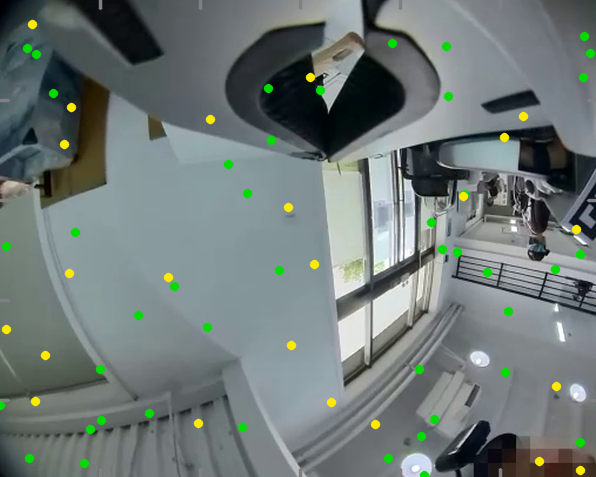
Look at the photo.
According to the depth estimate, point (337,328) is 198 cm from the camera.
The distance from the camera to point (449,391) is 221 cm.
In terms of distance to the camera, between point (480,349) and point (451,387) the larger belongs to point (480,349).
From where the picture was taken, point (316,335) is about 184 cm away.
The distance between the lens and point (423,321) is 387 cm.
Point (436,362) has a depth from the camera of 315 cm.
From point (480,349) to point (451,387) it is 194 cm.
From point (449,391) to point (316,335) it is 383 cm.
